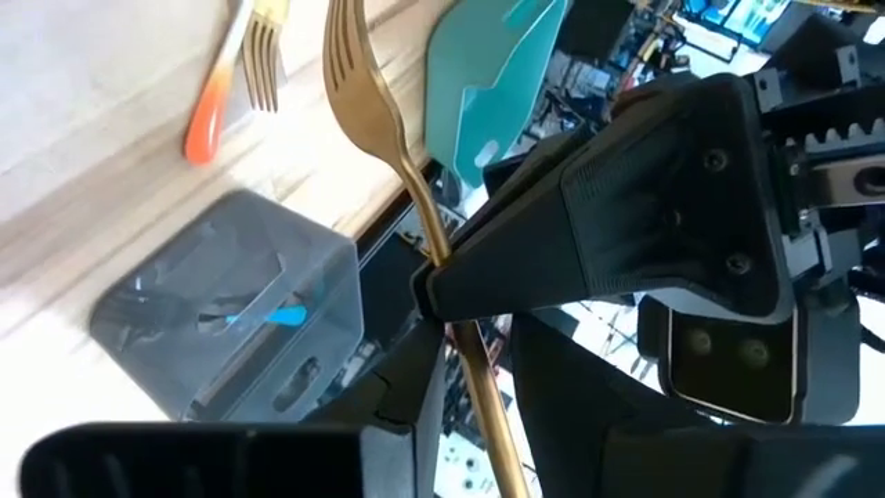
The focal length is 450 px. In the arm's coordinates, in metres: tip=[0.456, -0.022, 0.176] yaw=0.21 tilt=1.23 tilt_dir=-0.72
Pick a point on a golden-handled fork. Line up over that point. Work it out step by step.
Golden-handled fork: at (361, 98)
Where the gripper would land: (476, 324)
Gap right in the image ≈ 0.029 m, ignoring height (the point only appears left of the landing spot because of the viewpoint)
Gap up in the image ≈ 0.021 m
Image right, in the arm's axes = (cos(yaw), sin(yaw)) = (cos(0.21), sin(0.21)) = (0.978, 0.208)
Image up, in the arm's axes = (-sin(yaw), cos(yaw)) = (-0.208, 0.978)
Move = gap right × image right + gap up × image up = 0.029 × (0.978, 0.208) + 0.021 × (-0.208, 0.978) = (0.024, 0.027) m
Goal = tip + move = (0.456, -0.022) + (0.024, 0.027) = (0.480, 0.005) m
Distance to move = √(0.024² + 0.027²) = 0.036 m
Lined up before the move (within 0.02 m)? 0.036 ≥ 0.02, so no
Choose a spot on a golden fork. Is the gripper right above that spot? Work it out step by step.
Golden fork: at (268, 50)
Where the gripper would land: (476, 324)
Gap right in the image ≈ 0.092 m, ignoring height (the point only appears left of the landing spot because of the viewpoint)
Gap up in the image ≈ -0.084 m, ignoring height (the point only appears above the landing spot because of the viewpoint)
Image right, in the arm's axes = (cos(yaw), sin(yaw)) = (cos(0.21), sin(0.21)) = (0.978, 0.208)
Image up, in the arm's axes = (-sin(yaw), cos(yaw)) = (-0.208, 0.978)
Move = gap right × image right + gap up × image up = 0.092 × (0.978, 0.208) + (-0.084) × (-0.208, 0.978) = (0.107, -0.063) m
Goal = tip + move = (0.456, -0.022) + (0.107, -0.063) = (0.563, -0.085) m
Distance to move = √(0.107² + (-0.063)²) = 0.124 m
Lined up (within 0.02 m)? 0.124 ≥ 0.02, so no
